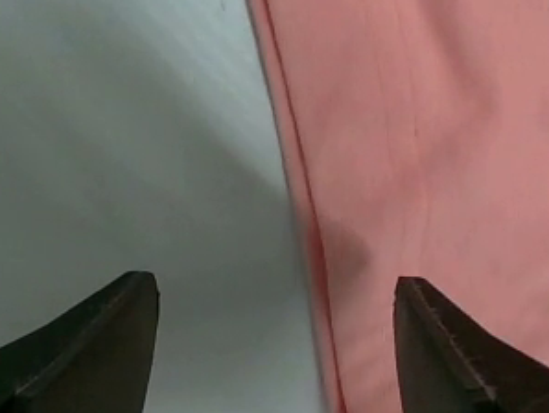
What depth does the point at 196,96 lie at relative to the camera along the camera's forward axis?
152 mm

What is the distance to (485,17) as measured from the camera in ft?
0.514

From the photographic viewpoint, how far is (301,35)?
15.1 cm

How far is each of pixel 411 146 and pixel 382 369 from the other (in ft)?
0.198

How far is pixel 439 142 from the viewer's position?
166 mm

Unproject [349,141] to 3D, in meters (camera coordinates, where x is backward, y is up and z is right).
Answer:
(-0.161, 0.015, 0.017)

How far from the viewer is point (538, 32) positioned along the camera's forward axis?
0.525 ft

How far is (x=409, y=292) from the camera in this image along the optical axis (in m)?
0.133

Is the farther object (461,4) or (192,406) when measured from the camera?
(192,406)

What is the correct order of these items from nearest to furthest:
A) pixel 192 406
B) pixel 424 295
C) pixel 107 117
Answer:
1. pixel 424 295
2. pixel 107 117
3. pixel 192 406

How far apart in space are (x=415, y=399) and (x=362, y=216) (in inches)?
2.20

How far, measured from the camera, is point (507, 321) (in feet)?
0.620

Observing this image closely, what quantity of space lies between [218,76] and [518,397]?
9.3cm

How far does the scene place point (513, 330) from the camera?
0.625 feet

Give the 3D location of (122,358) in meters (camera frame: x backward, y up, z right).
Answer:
(-0.127, -0.027, -0.026)

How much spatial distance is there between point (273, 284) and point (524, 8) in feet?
0.277

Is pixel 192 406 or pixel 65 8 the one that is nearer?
pixel 65 8

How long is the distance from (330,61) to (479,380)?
0.278 ft

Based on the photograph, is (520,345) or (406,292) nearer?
(406,292)

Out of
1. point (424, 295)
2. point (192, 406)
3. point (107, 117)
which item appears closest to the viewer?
point (424, 295)

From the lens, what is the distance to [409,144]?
0.165 metres

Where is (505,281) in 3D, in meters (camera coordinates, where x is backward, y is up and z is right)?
(-0.184, -0.019, 0.059)
